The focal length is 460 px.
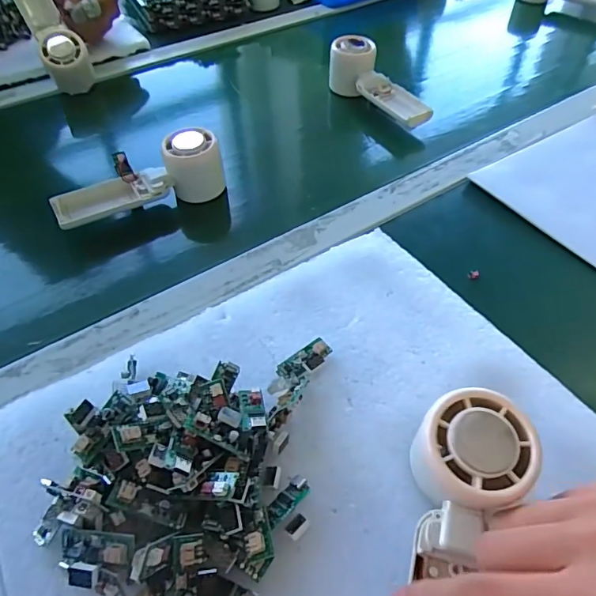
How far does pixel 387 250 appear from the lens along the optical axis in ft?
1.246

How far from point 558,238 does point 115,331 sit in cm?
40.2

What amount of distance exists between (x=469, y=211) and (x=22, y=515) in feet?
1.441

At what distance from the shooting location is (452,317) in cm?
34.1

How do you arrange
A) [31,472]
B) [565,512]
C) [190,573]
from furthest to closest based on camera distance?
1. [31,472]
2. [190,573]
3. [565,512]

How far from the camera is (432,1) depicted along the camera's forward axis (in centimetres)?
97.0

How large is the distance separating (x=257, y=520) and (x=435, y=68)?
43.36 inches

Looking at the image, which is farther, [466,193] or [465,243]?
[466,193]

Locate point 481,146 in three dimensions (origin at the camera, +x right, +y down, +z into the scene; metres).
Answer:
(0.210, -0.173, 0.527)

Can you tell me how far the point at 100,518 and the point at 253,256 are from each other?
250 mm

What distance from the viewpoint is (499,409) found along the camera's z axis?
0.760 ft

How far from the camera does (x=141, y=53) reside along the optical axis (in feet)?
2.260

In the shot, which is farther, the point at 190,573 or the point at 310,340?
the point at 310,340

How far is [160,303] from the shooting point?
379 mm

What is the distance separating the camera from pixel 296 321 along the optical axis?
0.335 m

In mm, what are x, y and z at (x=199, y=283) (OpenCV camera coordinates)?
(-84, -12, 394)

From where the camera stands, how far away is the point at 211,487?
0.739ft

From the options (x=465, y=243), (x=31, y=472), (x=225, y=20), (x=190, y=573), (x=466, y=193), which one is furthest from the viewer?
(x=225, y=20)

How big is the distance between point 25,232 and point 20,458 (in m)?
0.780

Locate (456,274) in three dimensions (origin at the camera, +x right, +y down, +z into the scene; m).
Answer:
(0.139, -0.020, 0.405)

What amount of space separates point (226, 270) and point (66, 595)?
25.3 centimetres

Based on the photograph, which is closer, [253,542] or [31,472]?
[253,542]

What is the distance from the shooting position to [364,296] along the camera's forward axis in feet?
1.154
